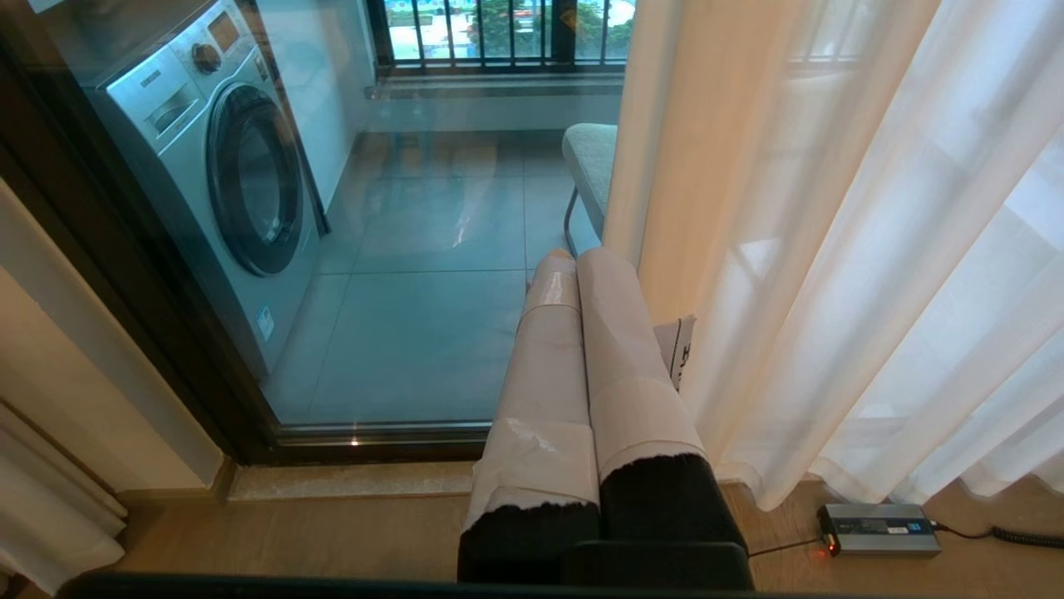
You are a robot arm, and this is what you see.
Edge to edge, the small power box at (880, 528) spans 10.5 cm.
Comparing the small power box at (880, 528) with the washing machine at (224, 167), the nearer to the camera is the washing machine.
Measured along its longest side, the small power box at (880, 528) is about 24.0 cm.
